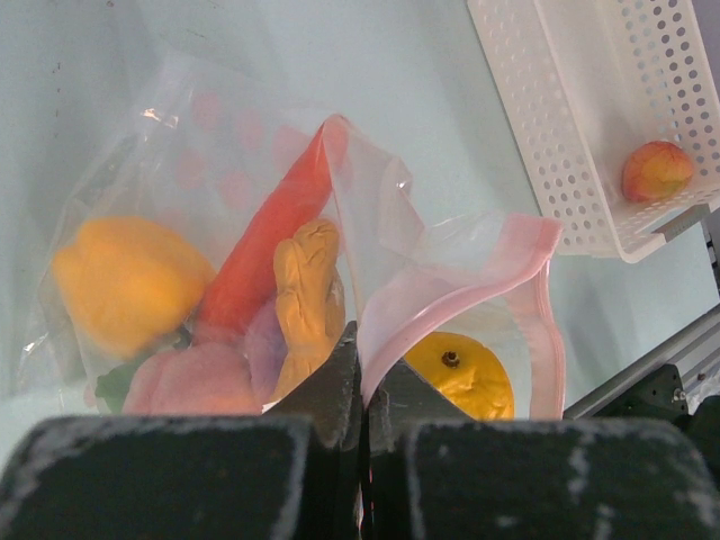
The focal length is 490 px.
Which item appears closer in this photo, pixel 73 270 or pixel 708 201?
pixel 73 270

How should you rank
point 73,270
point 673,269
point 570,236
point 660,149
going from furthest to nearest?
1. point 673,269
2. point 660,149
3. point 570,236
4. point 73,270

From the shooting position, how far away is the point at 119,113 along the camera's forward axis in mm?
336

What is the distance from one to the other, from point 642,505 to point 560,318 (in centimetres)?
50.9

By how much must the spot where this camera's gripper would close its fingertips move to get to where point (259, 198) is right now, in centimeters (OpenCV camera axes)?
(-8.0, -7.4, 22.5)

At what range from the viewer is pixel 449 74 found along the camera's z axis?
17.66 inches

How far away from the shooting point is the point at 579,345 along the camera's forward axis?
50.9cm

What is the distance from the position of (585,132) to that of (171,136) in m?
0.422

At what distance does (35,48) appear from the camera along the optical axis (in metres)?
0.317

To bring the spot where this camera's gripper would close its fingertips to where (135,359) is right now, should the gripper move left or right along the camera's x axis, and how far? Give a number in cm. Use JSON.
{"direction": "left", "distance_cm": 14.4}

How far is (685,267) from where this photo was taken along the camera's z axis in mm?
584

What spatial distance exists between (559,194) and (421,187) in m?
0.137

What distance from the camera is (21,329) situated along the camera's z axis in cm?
31.0

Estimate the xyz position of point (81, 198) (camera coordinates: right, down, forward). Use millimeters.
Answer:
(-185, -48, 326)

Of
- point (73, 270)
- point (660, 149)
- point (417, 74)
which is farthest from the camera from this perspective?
point (660, 149)

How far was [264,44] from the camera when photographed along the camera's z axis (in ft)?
1.242

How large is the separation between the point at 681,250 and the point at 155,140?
595 mm

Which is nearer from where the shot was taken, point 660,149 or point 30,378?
point 30,378

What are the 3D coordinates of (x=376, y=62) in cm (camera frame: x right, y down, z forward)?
(1.4, -18.0, 41.8)

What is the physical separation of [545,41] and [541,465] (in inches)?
17.46

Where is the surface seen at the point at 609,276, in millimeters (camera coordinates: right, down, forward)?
(278, 7, 529)

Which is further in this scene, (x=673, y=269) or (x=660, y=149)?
(x=673, y=269)

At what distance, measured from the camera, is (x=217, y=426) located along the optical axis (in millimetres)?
34

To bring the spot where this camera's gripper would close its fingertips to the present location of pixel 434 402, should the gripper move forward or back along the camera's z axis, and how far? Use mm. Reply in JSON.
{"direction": "back", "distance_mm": 63}

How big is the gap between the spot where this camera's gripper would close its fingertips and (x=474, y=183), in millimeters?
341

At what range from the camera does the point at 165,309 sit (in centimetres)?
29.3

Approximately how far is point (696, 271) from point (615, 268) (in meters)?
0.150
